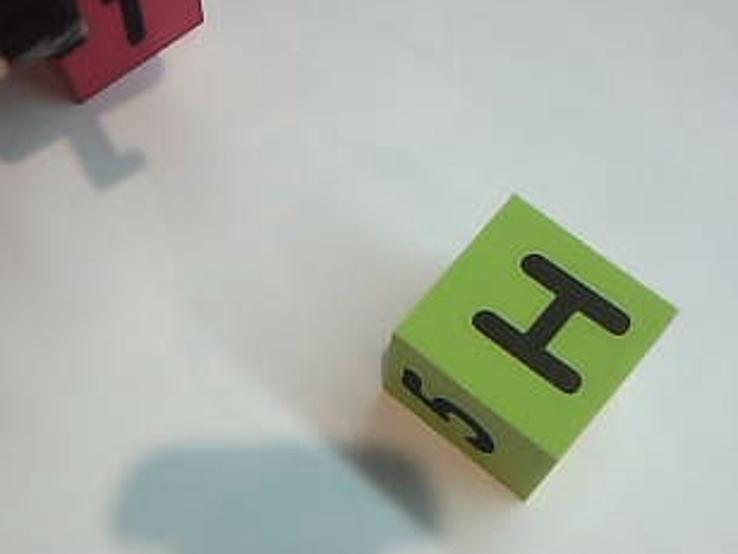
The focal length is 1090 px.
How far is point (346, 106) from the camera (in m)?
0.352
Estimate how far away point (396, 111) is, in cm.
35.0
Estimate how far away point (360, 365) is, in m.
0.325
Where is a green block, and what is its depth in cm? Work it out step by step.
Pixel: (535, 327)
Edges: (446, 434), (592, 251)
Apparent size = sqrt((592 - 446)^2 + (434 - 251)^2) = 234 px
True size: about 6.3 cm
Depth = focal length * true size / apparent size = 1090 * 6.3 / 234 = 29.3 cm
